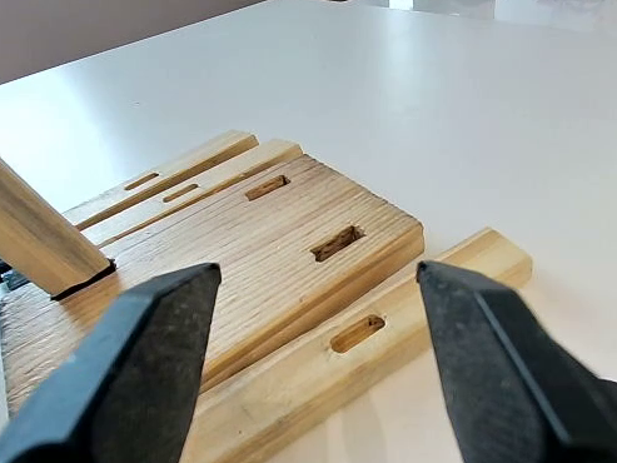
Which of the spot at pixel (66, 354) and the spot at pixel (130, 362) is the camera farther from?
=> spot at pixel (66, 354)
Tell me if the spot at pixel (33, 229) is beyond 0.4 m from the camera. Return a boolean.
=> False
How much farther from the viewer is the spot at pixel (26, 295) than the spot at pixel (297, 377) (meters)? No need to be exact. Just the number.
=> 0.07
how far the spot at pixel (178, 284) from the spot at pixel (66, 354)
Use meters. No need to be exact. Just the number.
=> 0.14
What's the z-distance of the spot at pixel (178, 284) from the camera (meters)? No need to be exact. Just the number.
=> 0.08
